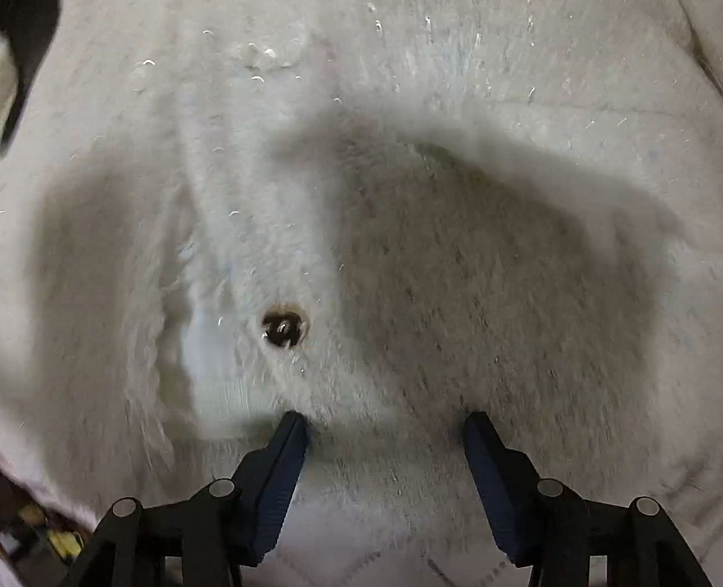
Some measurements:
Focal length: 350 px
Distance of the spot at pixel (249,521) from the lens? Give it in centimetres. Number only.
6.0
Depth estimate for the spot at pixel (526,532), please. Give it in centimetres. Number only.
5.3
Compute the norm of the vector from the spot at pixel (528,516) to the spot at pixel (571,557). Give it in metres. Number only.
0.016
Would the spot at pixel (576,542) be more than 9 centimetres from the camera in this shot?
No
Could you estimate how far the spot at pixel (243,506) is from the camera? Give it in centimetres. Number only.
6.4
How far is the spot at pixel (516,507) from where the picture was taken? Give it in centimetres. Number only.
6.0
